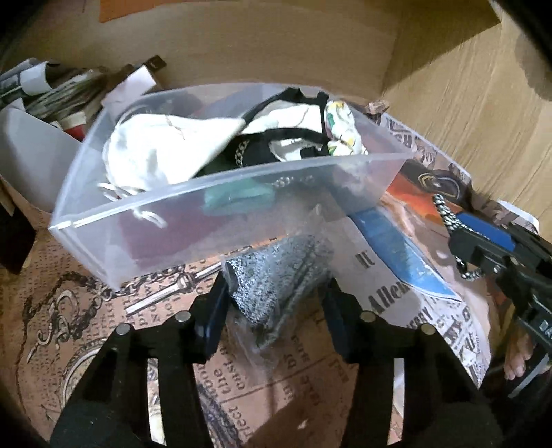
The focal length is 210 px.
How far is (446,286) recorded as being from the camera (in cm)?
13.9

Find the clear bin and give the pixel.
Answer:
(221, 214)

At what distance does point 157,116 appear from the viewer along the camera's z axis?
0.465ft

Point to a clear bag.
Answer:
(276, 286)

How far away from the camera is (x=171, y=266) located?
0.133 meters

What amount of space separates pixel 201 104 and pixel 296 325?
22.8cm

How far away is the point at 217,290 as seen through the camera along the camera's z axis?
0.098 meters

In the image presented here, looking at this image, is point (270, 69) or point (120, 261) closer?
point (120, 261)

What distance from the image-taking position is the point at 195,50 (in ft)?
0.699

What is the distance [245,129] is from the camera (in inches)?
7.33

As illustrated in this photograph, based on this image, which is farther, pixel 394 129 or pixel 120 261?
pixel 394 129

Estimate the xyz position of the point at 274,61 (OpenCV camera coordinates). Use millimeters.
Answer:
(-2, -259, 268)

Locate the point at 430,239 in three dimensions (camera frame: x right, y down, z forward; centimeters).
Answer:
(16.1, 1.7, 17.7)

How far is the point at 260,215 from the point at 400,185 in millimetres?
208

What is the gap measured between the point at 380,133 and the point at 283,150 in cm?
10.6

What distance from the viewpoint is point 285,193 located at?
0.120 m

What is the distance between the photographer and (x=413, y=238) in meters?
0.179

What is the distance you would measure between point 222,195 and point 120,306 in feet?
0.360

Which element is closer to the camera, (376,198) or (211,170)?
(211,170)
